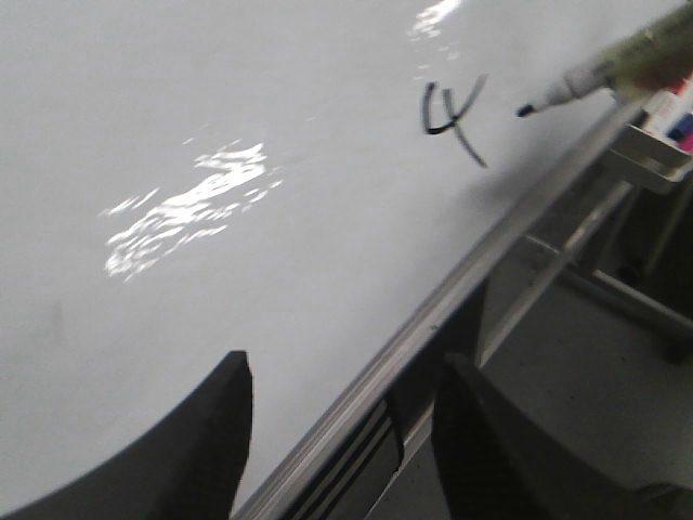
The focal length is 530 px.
Along the viewing direction, how far away is the surface at (233, 496)? In cm, please. Reply in plain English.
Answer:
About 9.7 centimetres from the camera.
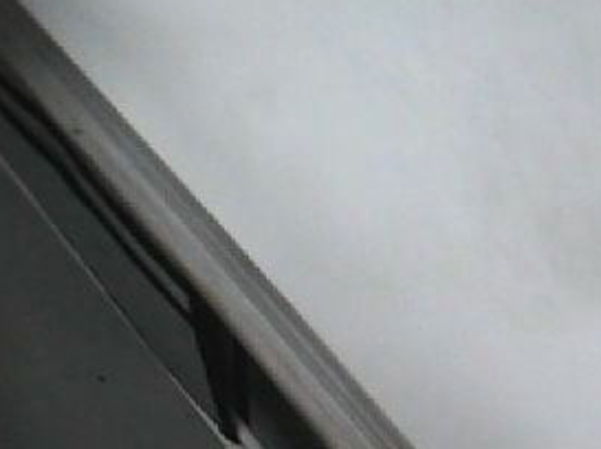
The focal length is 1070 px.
Along the viewing direction, how far away is the surface at (364, 370)? In cm, please. Reply in plain English.
Answer:
About 29.3 centimetres from the camera.
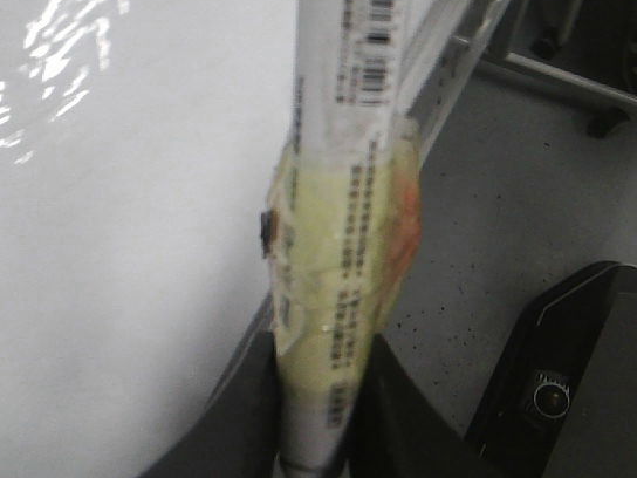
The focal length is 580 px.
Along the viewing direction, how far away is the surface at (395, 464)? In cm, please. Reply in plain English.
Answer:
About 7.3 centimetres from the camera.
